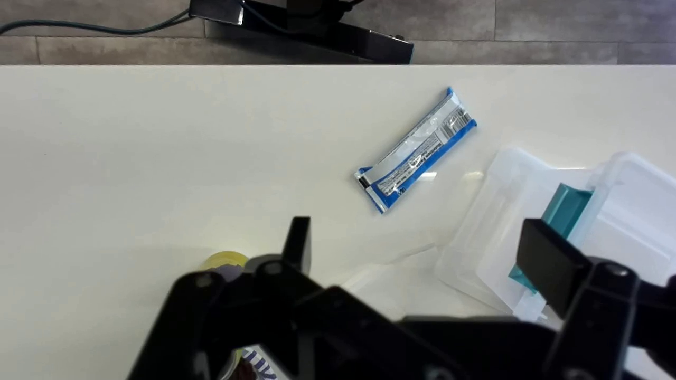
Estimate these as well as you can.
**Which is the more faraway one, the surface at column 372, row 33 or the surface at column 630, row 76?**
the surface at column 372, row 33

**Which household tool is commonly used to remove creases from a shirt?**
A clothes iron

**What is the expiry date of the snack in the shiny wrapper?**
The expiry date cannot be determined from this photo.

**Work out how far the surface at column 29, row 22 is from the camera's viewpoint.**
approx. 1.098 m

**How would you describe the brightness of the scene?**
Brightly and evenly lit

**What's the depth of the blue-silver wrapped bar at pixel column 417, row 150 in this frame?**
approx. 0.384 m

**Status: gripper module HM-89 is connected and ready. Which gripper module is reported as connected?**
The connected gripper module is HM-89.

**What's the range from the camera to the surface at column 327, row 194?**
approx. 0.393 m

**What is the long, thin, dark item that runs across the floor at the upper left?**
A cable

